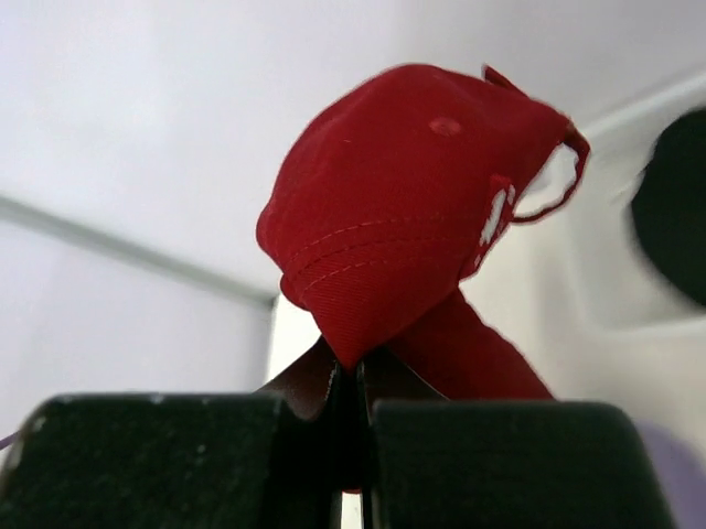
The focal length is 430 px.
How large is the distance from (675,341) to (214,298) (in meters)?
0.864

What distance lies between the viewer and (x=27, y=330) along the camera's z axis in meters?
0.715

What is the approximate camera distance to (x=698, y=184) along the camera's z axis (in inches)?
15.95

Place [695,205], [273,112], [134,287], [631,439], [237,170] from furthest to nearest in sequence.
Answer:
[134,287] > [237,170] > [273,112] > [695,205] > [631,439]

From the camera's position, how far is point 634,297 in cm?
48.4

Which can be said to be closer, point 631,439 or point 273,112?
point 631,439

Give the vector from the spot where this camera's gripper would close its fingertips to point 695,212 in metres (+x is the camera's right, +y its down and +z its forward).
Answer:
(0.334, -0.067, 0.257)

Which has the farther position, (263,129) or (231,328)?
(231,328)

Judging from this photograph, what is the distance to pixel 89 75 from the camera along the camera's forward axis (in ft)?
1.655

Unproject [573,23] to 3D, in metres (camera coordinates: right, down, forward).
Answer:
(0.225, -0.244, 0.430)

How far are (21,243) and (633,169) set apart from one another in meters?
0.962

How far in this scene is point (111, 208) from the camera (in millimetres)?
753

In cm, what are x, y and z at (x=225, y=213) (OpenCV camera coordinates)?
(-22.0, -8.9, 75.4)

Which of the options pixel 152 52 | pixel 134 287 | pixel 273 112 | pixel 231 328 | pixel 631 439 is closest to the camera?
pixel 631 439

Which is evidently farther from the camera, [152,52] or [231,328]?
[231,328]

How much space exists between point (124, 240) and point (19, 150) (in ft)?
0.853

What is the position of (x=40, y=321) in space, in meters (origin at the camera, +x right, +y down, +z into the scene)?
(-0.532, 0.099, 0.732)

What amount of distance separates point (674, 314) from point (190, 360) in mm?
840

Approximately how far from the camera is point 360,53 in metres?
0.469

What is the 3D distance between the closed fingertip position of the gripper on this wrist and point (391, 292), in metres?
0.048

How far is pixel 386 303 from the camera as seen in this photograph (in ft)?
0.339

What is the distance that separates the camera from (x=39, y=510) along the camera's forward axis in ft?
0.099

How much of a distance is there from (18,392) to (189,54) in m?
0.597

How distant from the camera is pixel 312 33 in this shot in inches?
17.68

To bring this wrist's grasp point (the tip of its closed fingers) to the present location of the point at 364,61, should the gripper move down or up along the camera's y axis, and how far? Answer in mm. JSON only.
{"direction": "up", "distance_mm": 242}

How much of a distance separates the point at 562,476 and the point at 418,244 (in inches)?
3.04

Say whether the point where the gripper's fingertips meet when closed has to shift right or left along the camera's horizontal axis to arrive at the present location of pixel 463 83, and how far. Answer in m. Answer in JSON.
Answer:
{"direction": "right", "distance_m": 0.037}
